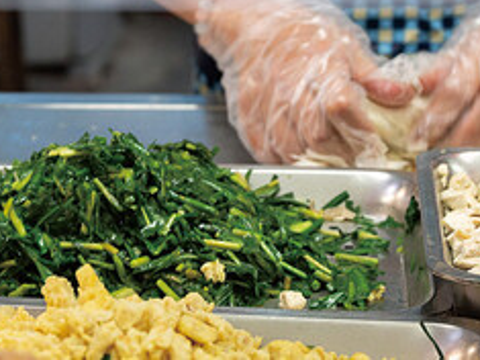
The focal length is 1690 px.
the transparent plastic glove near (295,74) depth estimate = 1181 millimetres.
